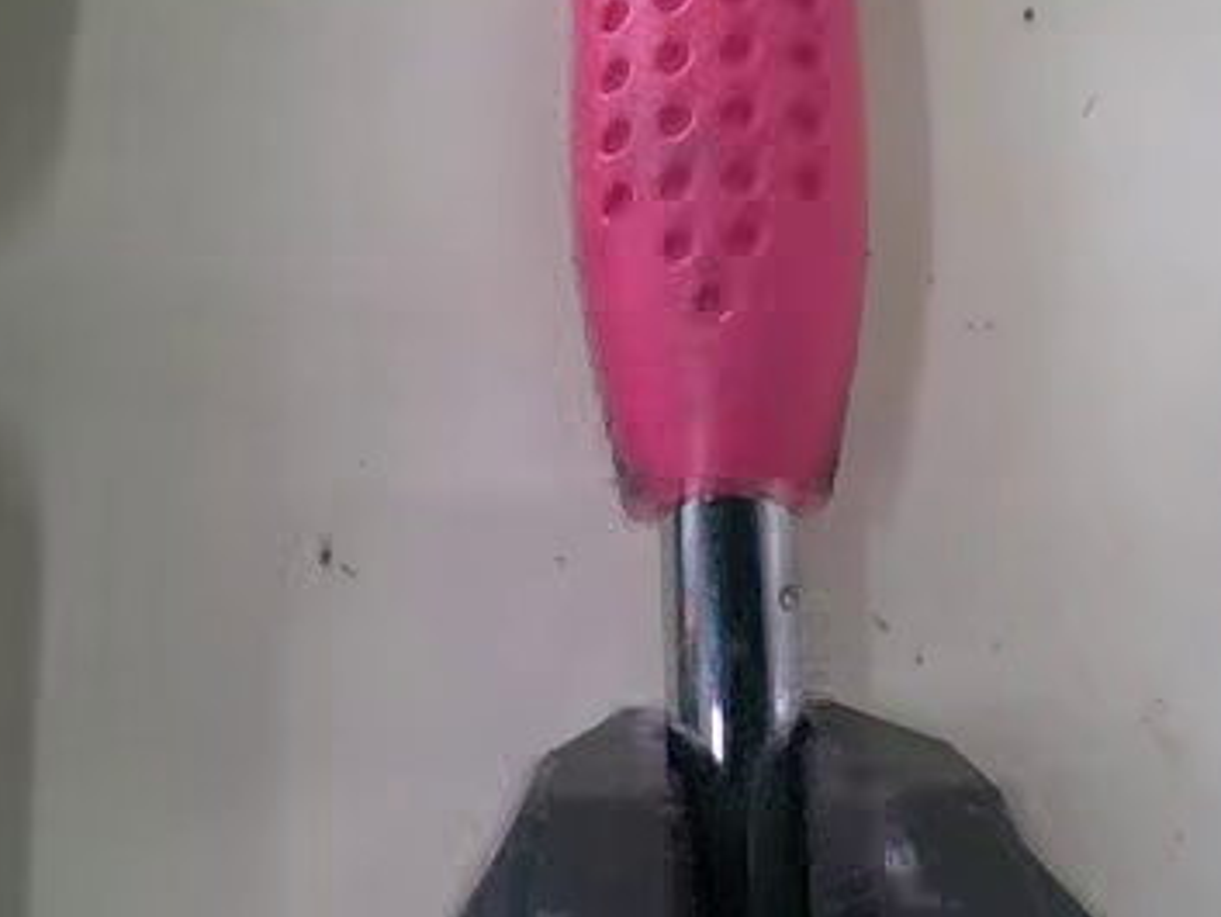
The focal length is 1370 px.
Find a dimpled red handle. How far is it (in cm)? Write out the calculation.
Location: (721, 53)
Endpoints: (575, 164), (863, 164)
Apparent size = 863 - 575 = 288 px
True size ≈ 2.1 cm
Depth = focal length × true size / apparent size = 1370 × 2.1 / 288 = 10.0 cm
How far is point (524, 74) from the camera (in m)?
0.110
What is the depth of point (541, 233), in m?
0.109
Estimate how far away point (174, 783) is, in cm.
10.3
